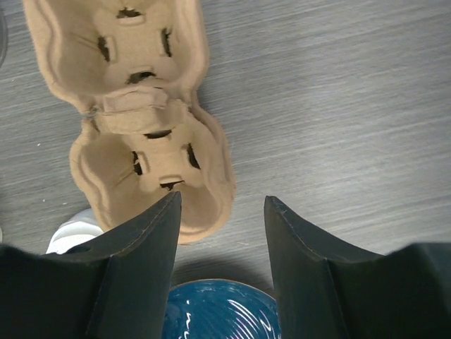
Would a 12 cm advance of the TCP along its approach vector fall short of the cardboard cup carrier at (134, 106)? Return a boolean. False
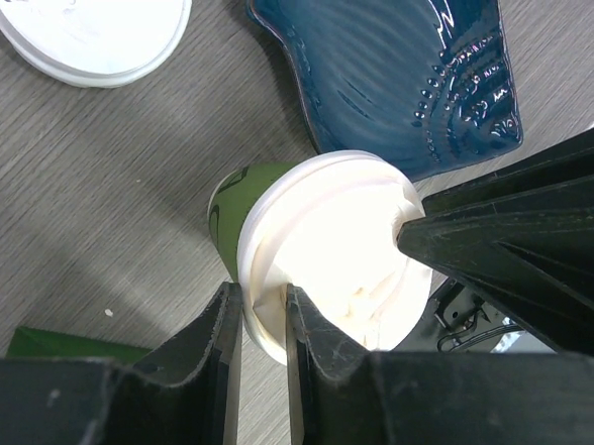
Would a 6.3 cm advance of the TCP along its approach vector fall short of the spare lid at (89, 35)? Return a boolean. True
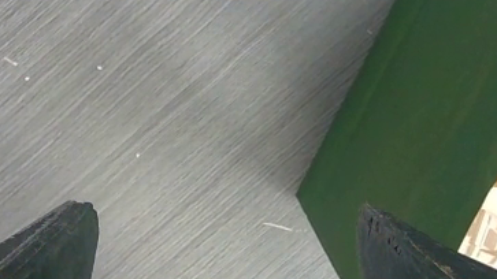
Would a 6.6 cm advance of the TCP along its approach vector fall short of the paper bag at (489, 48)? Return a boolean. True
